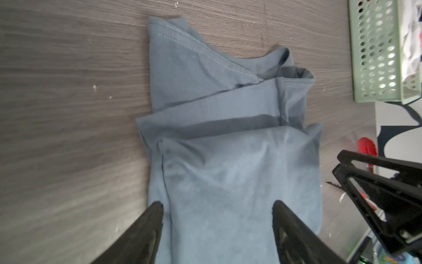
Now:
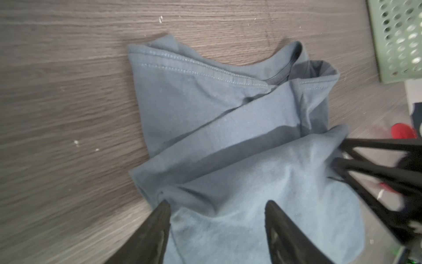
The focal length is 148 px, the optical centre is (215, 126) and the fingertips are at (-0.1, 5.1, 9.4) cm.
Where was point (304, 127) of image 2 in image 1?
[283, 119]
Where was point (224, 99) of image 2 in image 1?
[219, 80]
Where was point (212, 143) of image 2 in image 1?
[205, 113]
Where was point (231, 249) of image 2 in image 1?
[210, 202]
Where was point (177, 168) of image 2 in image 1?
[174, 126]
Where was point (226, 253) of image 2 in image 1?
[206, 203]
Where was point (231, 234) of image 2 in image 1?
[212, 191]
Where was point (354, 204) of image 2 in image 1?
[317, 193]
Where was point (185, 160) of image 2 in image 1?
[181, 121]
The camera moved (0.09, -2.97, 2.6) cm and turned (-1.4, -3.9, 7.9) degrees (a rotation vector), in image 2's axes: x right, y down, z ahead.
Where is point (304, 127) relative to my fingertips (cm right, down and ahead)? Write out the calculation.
In image 1: (283, 119)
Lens distortion: small
With the camera's turn undone = (283, 119) rotated by (1.4, 3.9, -7.9) degrees = (294, 105)
Disparity in y = 105 - 127 = -22 px
Pixels from centre = 105 - 126 = -21 px
Depth = (focal length * move down - pixels from centre * move ahead) / disparity = (148 * (-2.97) - (-21) * 2.6) / (-22) = (-439.56 - (-54.6)) / (-22) = -384.96 / (-22) = 17.5 cm
Right of the camera = (x - centre x) * depth / focal length = (304 - 215) * 17.5 / 148 = 10.5 cm
Down from the camera = (y - centre y) * depth / focal length = (127 - 126) * 17.5 / 148 = 0.1 cm
Offset = (right, down, depth) - fingertips = (10.5, 0.1, 17.5) - (-0.1, 5.1, 9.4) = (10.6, -5.0, 8.1) cm
Would the fingertips close on that exact spot? no
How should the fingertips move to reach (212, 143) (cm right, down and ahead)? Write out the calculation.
In image 1: (205, 113)
Lens distortion: small, but non-square pixels can throw off triangulation
Depth ≈ 13.3 cm
Right of the camera = (x - centre x) * depth / focal length = (212 - 215) * 13.3 / 148 = -0.3 cm
Down from the camera = (y - centre y) * depth / focal length = (143 - 126) * 13.3 / 148 = 1.5 cm
Offset = (right, down, depth) - fingertips = (-0.3, 1.5, 13.3) - (-0.1, 5.1, 9.4) = (-0.2, -3.6, 3.9) cm
Would the fingertips close on that exact spot? no
